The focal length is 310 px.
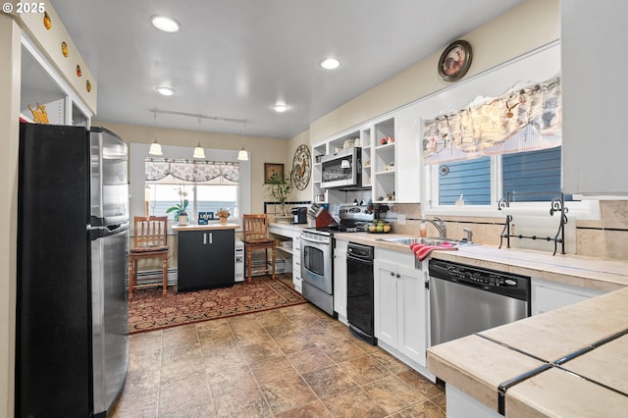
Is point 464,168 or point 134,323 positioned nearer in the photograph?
point 464,168

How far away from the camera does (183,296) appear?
13.3 feet

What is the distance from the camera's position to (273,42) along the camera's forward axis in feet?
7.76

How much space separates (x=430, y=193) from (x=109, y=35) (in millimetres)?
2862

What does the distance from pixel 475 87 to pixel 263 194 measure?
401 centimetres

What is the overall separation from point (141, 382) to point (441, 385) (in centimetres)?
203

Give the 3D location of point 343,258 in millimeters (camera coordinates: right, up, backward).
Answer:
(299, -495, -3049)

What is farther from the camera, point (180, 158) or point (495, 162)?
point (180, 158)

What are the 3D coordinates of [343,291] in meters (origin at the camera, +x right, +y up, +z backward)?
(0.30, -0.83, -3.04)

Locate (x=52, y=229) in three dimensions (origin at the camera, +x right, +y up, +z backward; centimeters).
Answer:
(-135, -10, -157)

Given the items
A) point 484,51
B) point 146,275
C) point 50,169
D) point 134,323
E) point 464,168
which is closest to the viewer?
point 50,169

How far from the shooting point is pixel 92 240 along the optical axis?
1.63 metres

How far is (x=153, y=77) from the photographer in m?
2.96

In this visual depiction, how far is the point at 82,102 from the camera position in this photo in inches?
104

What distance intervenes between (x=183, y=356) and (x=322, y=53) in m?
2.72

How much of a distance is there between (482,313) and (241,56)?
2582 mm

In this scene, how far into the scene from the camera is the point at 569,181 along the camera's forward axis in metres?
0.50

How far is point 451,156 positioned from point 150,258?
4.24 m

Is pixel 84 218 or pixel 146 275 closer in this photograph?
pixel 84 218

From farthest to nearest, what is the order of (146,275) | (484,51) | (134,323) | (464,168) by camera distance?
(146,275), (134,323), (464,168), (484,51)

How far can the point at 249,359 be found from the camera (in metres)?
2.40

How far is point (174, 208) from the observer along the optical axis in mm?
4902

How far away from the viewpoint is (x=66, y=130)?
5.26ft
